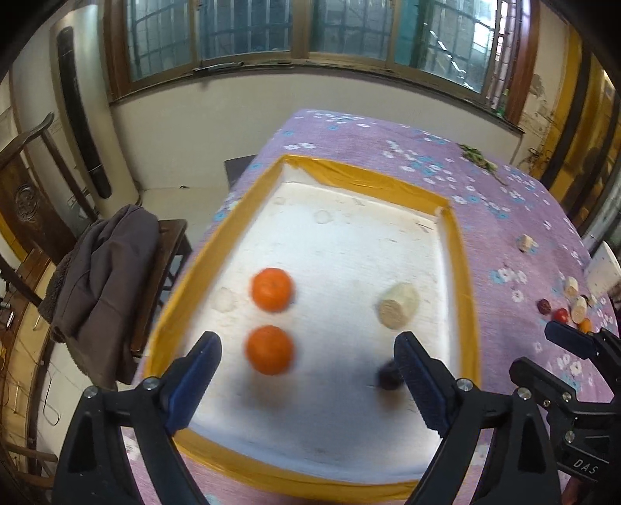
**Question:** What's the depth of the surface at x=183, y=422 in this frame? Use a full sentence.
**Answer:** The surface at x=183, y=422 lies at roughly 0.06 meters from the camera.

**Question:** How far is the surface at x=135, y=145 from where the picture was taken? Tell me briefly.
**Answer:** The scene depth at the surface at x=135, y=145 is 1.26 meters.

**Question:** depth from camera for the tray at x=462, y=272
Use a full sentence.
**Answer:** From where the picture was taken, the tray at x=462, y=272 is about 0.20 meters away.

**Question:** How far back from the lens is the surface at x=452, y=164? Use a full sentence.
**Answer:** The camera sees the surface at x=452, y=164 at a depth of 0.43 meters.

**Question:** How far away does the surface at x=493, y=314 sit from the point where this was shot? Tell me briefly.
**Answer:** The surface at x=493, y=314 is at a depth of 0.21 meters.

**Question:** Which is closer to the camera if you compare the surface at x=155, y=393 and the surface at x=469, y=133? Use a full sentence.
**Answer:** Between the surface at x=155, y=393 and the surface at x=469, y=133, the lens is nearest to the surface at x=155, y=393.

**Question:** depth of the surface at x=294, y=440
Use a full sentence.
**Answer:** The distance from the camera to the surface at x=294, y=440 is 0.13 meters.

